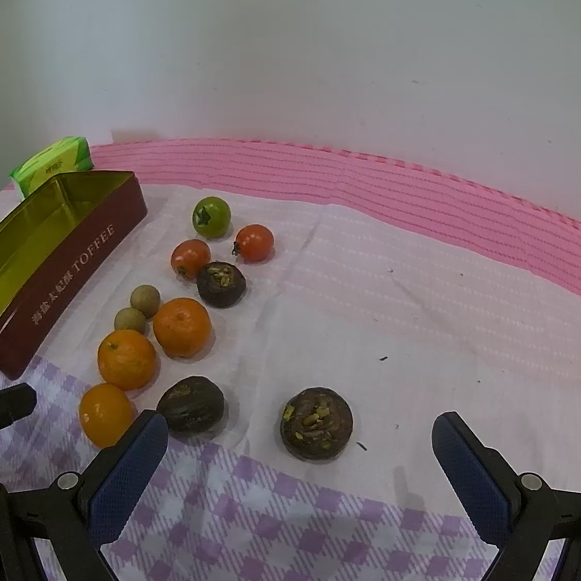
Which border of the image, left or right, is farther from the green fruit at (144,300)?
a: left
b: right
b
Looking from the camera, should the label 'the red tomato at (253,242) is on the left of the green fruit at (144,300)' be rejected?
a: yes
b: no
a
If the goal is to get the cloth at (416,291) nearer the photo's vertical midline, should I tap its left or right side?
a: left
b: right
b
